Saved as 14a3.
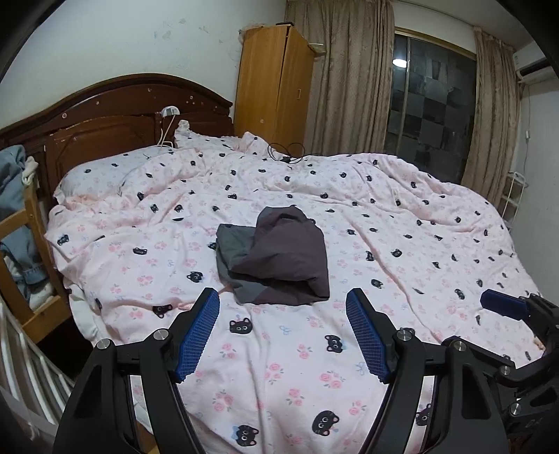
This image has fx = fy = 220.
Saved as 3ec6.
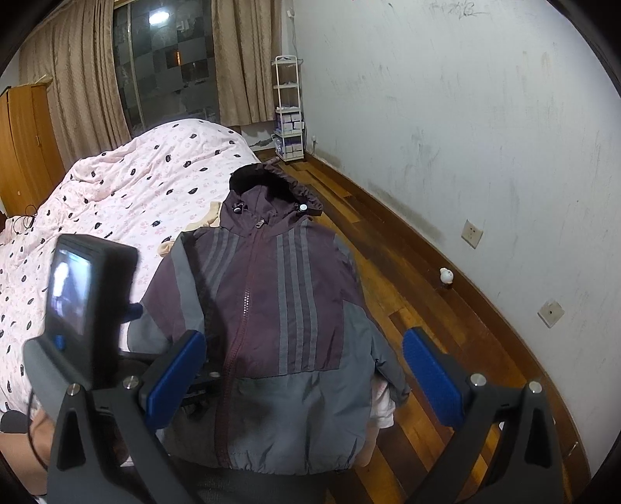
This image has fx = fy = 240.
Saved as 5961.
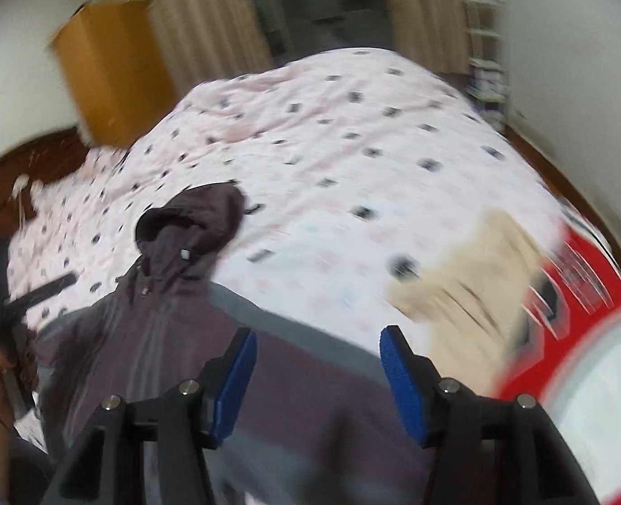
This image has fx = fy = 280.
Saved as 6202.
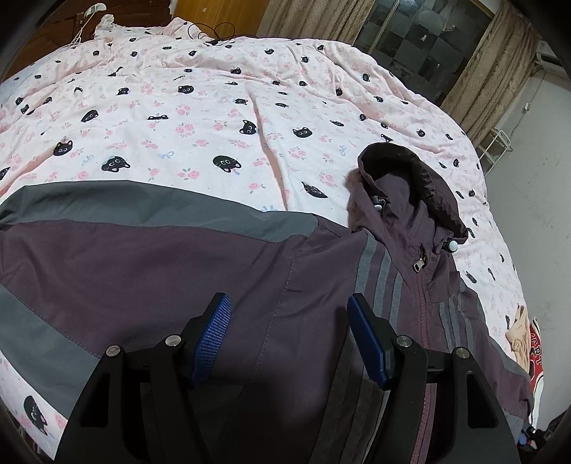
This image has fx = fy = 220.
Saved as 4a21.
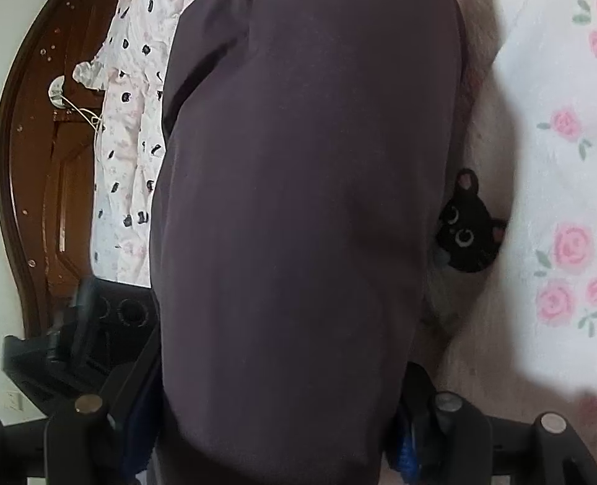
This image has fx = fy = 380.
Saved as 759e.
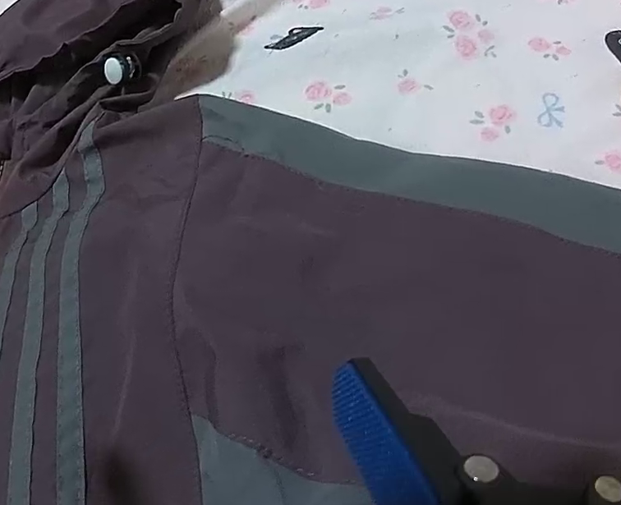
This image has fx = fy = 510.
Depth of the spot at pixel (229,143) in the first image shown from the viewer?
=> 1.231 metres
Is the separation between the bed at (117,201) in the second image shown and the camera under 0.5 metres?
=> no
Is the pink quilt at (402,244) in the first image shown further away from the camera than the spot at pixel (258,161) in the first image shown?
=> no
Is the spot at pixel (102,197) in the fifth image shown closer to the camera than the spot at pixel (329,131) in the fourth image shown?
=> no
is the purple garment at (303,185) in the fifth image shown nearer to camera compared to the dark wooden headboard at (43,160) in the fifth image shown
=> yes
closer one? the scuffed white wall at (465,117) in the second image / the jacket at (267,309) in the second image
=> the jacket
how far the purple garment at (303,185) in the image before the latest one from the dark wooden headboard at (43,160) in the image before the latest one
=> 1.514 metres
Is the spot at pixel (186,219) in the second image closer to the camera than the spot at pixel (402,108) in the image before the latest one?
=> no
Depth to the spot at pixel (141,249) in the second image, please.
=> 0.460 metres
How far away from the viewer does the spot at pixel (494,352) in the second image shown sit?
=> 0.690 metres
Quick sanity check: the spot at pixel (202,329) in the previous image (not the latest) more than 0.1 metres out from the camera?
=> no
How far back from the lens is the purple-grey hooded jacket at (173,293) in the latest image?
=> 0.159 metres
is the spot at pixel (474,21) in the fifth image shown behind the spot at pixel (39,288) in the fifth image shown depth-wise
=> no
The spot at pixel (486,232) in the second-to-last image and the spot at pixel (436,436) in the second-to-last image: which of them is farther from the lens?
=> the spot at pixel (486,232) in the second-to-last image
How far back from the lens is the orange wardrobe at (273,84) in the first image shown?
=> 1.365 metres
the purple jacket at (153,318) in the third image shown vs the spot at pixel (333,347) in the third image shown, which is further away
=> the purple jacket at (153,318) in the third image shown
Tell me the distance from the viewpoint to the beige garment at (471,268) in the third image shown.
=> 0.242 metres
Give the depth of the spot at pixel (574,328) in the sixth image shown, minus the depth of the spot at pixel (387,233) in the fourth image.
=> -0.057 metres
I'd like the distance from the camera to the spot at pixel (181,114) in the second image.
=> 1.687 metres
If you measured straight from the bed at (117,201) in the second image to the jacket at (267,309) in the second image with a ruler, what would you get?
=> 0.806 metres
